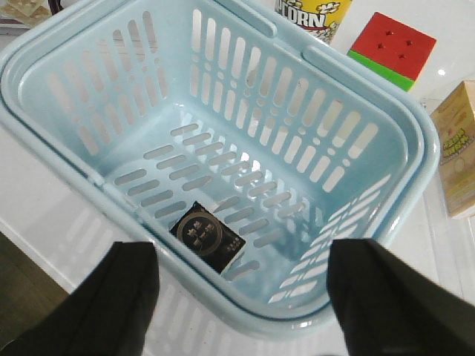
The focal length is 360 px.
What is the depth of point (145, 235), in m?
0.232
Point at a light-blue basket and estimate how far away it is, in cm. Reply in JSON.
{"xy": [404, 133], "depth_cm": 30.2}
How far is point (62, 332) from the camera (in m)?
0.074
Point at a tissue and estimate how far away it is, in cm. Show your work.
Location: (207, 236)
Edge pixels: (184, 216), (234, 259)
Apparent size = √((234 - 184)² + (259 - 216)²) = 66 px
Actual size ≈ 6.9 cm
Distance = focal length × actual size / apparent size = 360 × 6.9 / 66 = 37.6 cm
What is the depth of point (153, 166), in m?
0.452
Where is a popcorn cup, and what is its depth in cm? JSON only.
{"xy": [309, 17], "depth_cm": 47.3}
